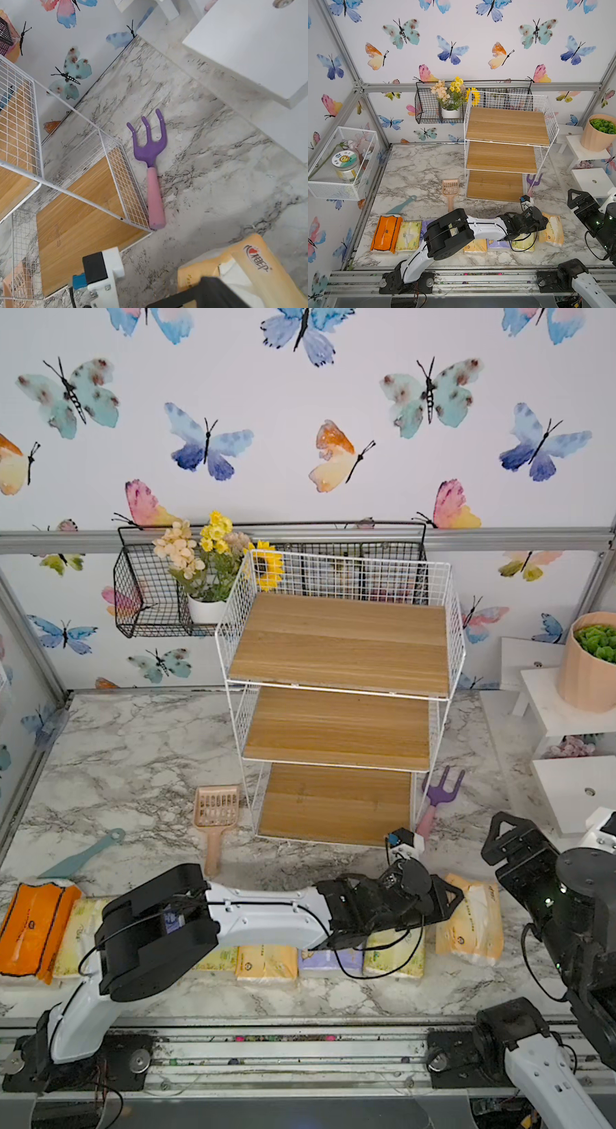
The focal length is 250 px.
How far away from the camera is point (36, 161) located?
262 mm

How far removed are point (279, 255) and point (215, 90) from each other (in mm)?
250

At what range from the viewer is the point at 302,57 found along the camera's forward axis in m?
0.258

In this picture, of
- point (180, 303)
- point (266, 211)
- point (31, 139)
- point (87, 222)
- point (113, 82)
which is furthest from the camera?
point (113, 82)

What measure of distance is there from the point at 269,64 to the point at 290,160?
0.163 metres

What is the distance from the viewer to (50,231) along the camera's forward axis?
54.5 centimetres

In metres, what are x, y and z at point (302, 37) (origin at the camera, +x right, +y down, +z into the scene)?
(0.126, -0.098, 0.265)

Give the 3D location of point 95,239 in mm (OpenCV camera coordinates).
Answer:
(-115, 156, 474)

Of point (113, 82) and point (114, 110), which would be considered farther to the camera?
point (113, 82)

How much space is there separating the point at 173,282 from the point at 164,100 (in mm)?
316

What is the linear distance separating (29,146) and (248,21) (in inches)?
10.77

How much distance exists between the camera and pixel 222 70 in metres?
0.308

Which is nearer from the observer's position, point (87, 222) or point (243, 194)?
point (243, 194)

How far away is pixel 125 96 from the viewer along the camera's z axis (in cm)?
59.7

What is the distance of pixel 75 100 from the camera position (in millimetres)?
709

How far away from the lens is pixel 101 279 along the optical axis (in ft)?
0.863

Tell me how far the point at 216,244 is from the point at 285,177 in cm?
12.3

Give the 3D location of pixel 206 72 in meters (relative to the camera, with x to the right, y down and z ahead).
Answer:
(0.087, -0.137, 0.488)

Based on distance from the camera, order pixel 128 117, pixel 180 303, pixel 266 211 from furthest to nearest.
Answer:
pixel 128 117
pixel 266 211
pixel 180 303

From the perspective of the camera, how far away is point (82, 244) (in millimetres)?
484

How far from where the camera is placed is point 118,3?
0.454m

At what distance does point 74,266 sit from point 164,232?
19.9 centimetres

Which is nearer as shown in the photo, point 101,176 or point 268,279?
point 268,279
